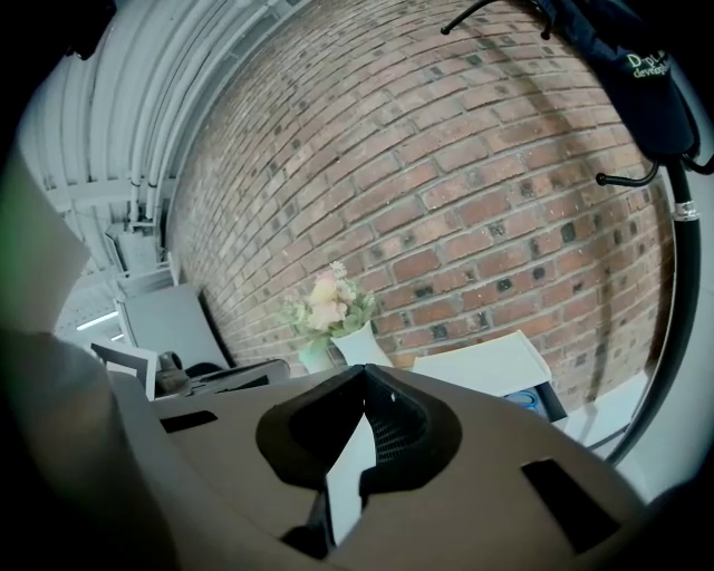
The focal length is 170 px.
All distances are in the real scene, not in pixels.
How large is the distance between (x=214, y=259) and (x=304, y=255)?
2.244 ft

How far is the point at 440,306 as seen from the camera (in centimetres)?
36.3

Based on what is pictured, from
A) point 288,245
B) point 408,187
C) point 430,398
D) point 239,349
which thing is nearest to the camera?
point 430,398

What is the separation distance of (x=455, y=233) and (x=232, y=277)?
35.36 inches

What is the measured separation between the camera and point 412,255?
360 mm

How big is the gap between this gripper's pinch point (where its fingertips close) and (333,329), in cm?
16.4

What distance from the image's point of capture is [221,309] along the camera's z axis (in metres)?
0.839

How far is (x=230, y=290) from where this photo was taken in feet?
2.375

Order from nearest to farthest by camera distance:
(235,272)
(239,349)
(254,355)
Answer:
(235,272)
(254,355)
(239,349)

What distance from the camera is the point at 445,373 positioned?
0.938 feet

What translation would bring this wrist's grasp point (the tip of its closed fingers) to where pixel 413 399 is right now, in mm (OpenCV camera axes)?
(29, -2, -41)

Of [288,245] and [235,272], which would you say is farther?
[235,272]

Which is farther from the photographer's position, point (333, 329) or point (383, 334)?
point (383, 334)

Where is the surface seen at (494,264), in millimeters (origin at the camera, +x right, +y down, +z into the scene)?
(271, -43, 295)

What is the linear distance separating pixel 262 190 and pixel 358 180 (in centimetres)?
36.4

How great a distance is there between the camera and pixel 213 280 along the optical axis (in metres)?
0.797

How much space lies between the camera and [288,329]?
1.957 ft

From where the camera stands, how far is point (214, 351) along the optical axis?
2.759 ft

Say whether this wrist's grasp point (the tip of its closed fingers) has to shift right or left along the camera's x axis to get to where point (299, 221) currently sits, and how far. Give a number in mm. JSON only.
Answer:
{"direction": "left", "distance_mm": 179}

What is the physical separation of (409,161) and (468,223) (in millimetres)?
180

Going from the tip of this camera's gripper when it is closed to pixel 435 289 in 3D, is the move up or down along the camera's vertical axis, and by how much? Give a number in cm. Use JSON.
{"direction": "up", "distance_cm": 4.4}

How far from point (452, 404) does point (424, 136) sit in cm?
43.9

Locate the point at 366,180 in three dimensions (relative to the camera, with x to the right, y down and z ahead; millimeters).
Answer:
(6, -244, 352)

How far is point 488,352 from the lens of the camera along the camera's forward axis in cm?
27.5

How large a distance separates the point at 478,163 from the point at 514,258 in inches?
8.15

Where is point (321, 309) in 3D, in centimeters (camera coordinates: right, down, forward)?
(-6.6, 3.8, 25.9)

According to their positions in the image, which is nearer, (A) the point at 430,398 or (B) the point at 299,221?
(A) the point at 430,398
